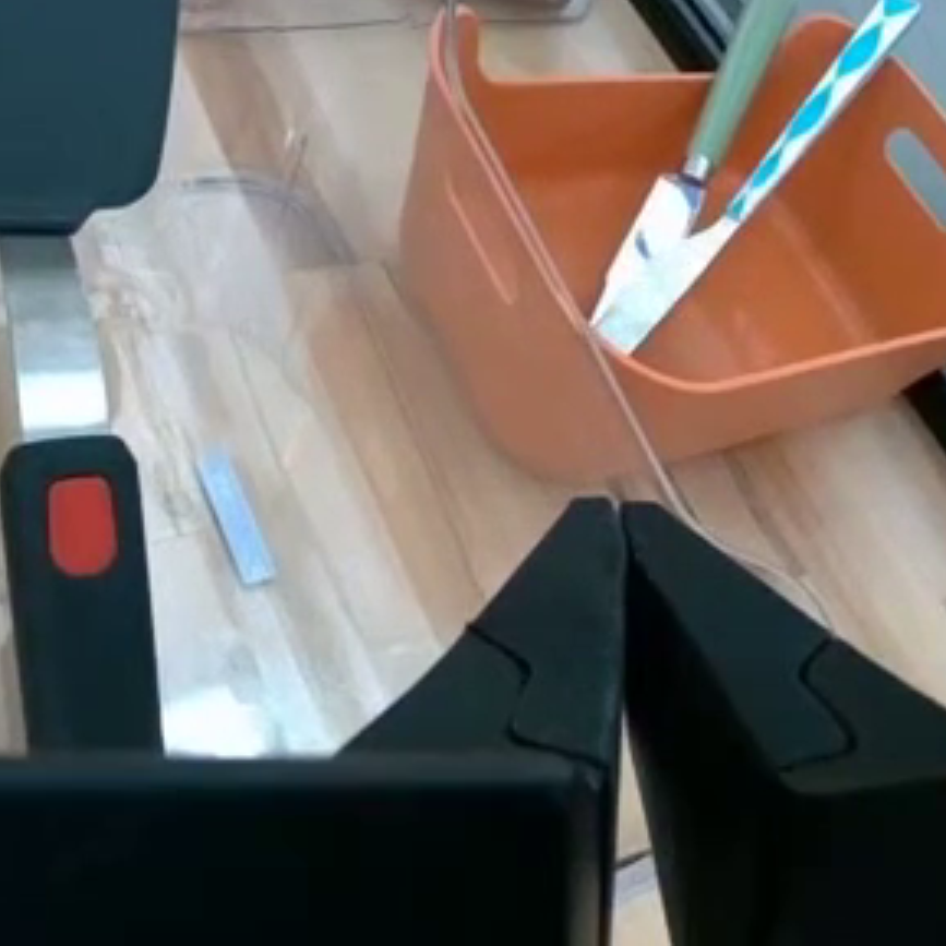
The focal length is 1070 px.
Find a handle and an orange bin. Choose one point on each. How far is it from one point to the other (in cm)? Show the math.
Handle: pixel (70, 476), depth ≈ 21.3 cm
Orange bin: pixel (869, 276), depth ≈ 42.1 cm
Offset in the image plane ≈ 23.5 cm
Depth offset = 42.1 − 21.3 = 20.8 cm
Straight-line distance = √(offset in the image plane² + depth offset²) = √(23.5² + 20.8²) = 31.4 cm
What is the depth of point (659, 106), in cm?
39.7
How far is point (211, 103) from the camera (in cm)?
37.1
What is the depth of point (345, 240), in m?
0.359
